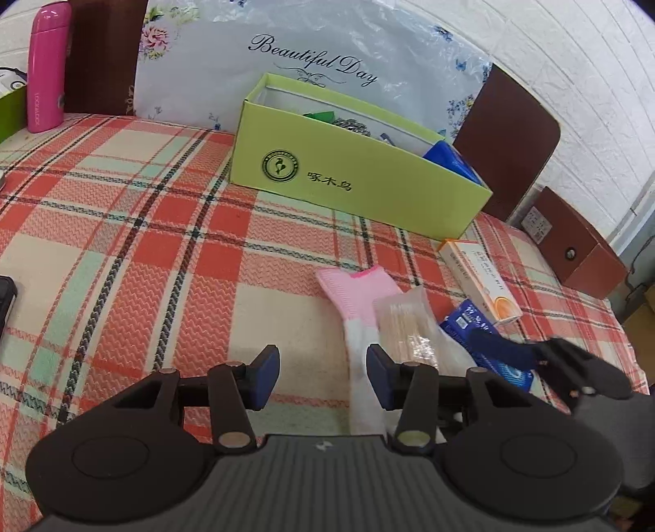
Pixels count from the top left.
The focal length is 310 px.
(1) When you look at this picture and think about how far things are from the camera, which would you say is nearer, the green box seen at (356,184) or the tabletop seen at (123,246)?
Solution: tabletop
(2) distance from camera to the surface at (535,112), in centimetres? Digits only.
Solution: 36.5
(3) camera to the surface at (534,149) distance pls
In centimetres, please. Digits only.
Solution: 41.7
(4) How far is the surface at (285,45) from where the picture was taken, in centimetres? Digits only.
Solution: 30.1
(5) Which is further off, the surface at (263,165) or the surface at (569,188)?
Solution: surface at (569,188)
